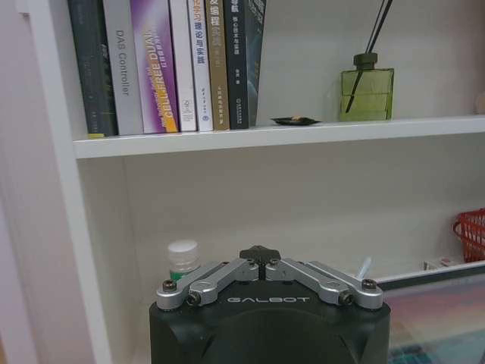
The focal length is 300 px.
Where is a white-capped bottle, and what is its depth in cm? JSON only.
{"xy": [182, 258], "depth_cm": 35.0}
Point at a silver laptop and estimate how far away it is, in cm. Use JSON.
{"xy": [439, 318], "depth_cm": 28.5}
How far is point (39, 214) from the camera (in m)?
0.49
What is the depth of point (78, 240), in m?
0.29
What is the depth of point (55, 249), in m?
0.51
